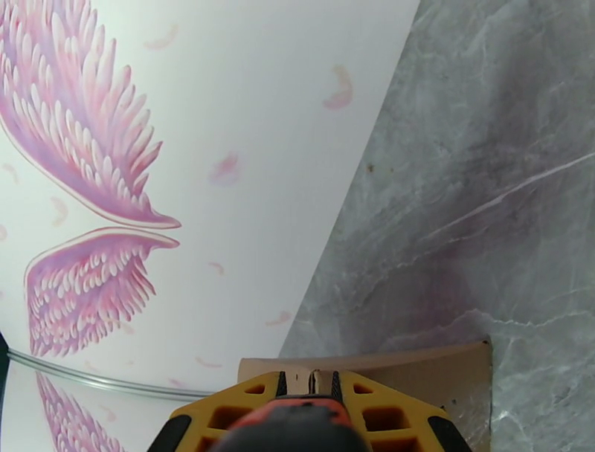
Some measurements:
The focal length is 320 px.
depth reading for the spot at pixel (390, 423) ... 2.3 in.
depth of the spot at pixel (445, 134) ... 12.1 in.
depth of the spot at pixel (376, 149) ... 17.6 in.
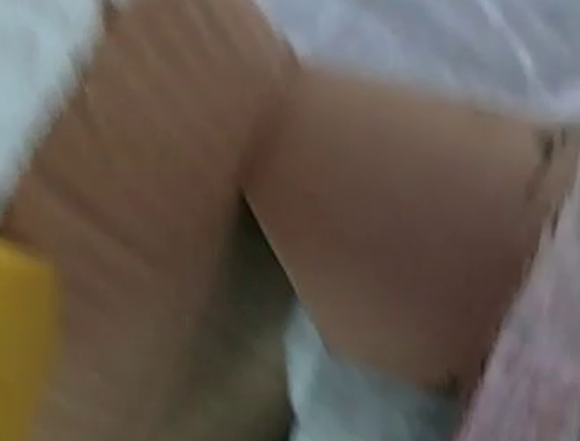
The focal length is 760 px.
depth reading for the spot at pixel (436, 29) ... 14.9 in.
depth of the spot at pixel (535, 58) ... 14.1 in.
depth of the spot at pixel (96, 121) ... 5.1 in.
